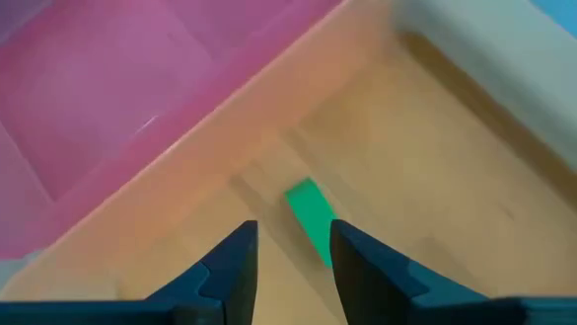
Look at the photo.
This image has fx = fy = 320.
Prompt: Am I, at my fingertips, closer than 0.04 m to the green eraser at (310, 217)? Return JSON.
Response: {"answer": false}

